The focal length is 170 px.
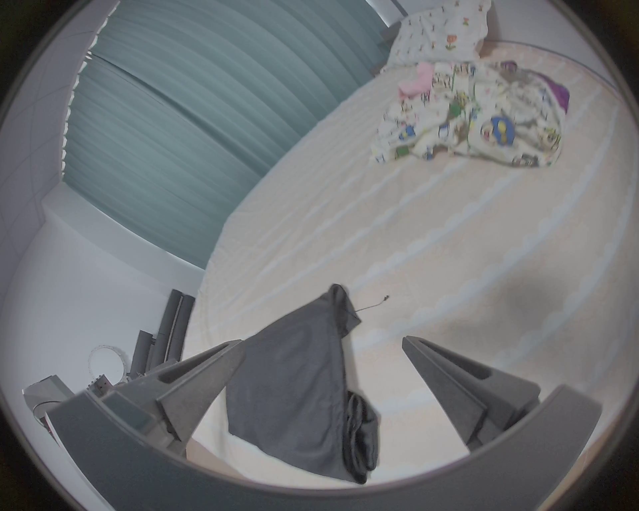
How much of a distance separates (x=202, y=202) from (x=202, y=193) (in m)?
0.11

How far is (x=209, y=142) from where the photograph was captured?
112.4cm

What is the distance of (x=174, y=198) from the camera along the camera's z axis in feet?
4.61

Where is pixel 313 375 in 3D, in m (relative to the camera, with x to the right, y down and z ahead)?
(-0.007, 0.152, 0.194)

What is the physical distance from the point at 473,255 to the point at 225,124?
165.4 cm

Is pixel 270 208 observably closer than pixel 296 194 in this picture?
No

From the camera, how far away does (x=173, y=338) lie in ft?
4.92

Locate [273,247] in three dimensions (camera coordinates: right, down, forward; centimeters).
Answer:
(-12.8, -2.5, 47.1)

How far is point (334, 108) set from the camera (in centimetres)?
109.8

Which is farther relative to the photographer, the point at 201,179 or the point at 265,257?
the point at 201,179

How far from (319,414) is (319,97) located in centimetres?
163.5

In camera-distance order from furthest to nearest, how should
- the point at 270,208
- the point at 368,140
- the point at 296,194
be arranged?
the point at 270,208 → the point at 296,194 → the point at 368,140

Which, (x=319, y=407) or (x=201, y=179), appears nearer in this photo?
(x=319, y=407)

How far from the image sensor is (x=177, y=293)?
1.80 m

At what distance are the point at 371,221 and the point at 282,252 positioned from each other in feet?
0.77

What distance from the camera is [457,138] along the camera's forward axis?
0.574 ft

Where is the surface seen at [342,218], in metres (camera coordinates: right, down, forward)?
(0.045, -0.072, 0.324)

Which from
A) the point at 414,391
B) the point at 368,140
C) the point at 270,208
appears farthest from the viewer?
the point at 270,208

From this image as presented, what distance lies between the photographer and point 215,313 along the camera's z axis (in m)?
0.56

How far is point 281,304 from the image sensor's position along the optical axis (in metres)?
0.33

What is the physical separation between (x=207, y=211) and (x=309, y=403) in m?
1.95

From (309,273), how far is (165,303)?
235.2cm

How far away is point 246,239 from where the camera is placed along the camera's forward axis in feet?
2.29
